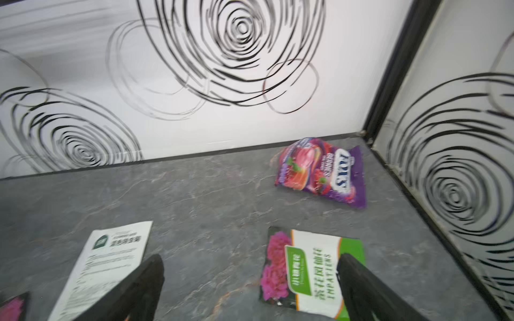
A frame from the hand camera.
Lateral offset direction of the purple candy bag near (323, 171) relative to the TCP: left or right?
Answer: From what I can see, right.
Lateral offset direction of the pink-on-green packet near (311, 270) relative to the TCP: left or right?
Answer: From what I can see, right.
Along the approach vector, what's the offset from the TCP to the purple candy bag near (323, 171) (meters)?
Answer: About 0.244 meters, forward only.
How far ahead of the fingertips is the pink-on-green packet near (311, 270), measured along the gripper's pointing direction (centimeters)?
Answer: 10.7 centimeters from the fingertips.
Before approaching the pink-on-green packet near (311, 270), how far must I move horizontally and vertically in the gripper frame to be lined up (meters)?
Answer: Shift 0.086 meters right and 0.167 meters down.
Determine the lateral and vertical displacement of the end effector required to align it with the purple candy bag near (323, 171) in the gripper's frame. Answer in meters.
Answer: You'd move 0.138 meters right and 0.089 meters down.
